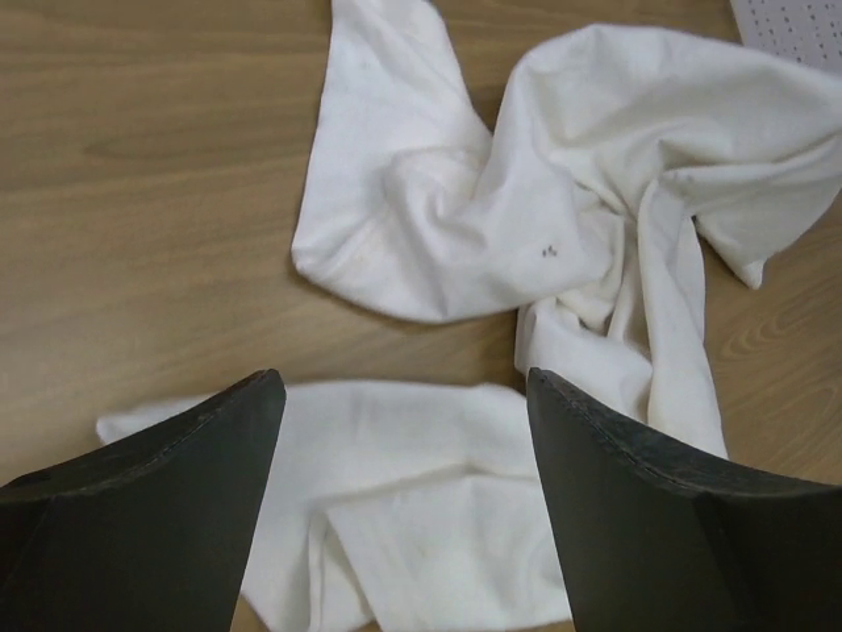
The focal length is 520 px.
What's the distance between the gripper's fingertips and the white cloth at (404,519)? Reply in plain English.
Straight-line range from the fingertips to the white cloth at (404,519): 4.8 inches.
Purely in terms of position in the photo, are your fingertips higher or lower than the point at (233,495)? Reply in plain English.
The fingertips are higher in the photo.
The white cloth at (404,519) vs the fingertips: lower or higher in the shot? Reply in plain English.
In the shot, the white cloth at (404,519) appears lower than the fingertips.
